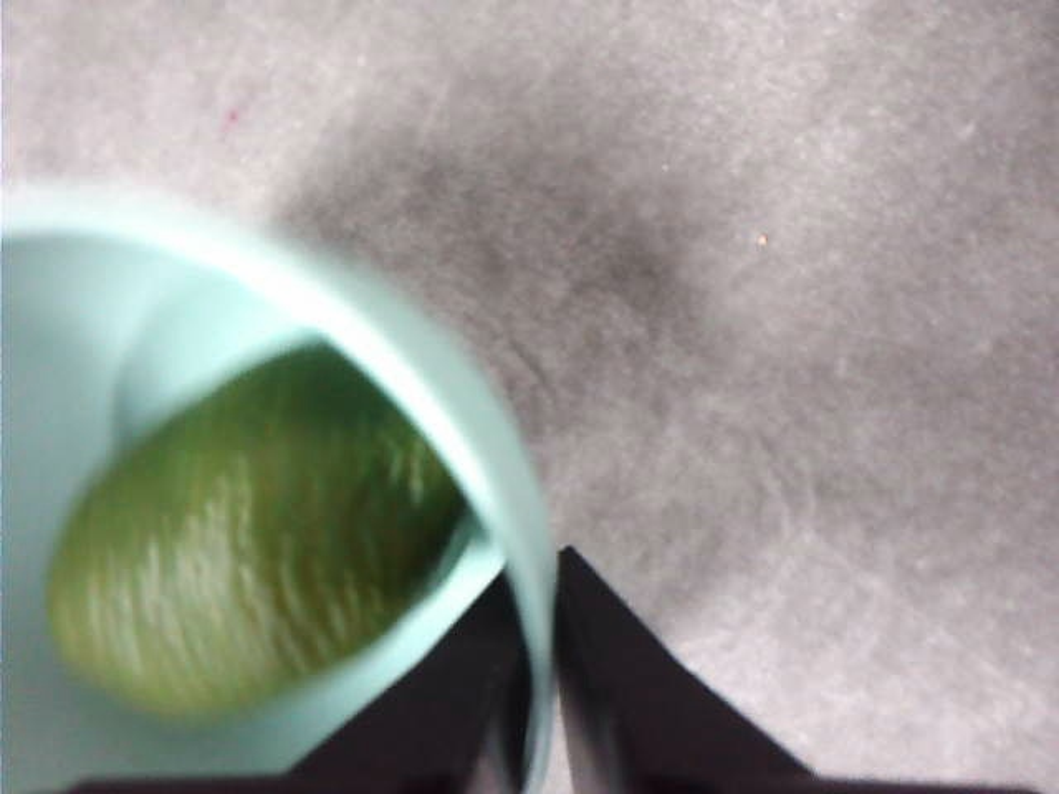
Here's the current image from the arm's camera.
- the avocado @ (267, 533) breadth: 2.3 in.
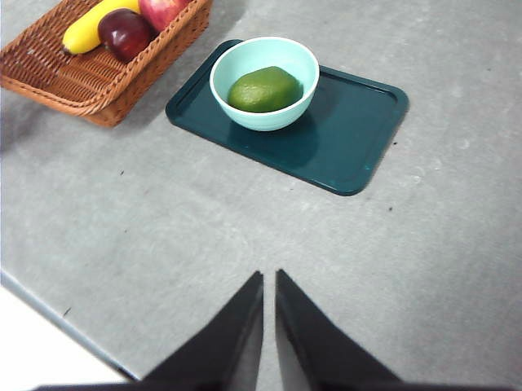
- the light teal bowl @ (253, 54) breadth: 4.5 in.
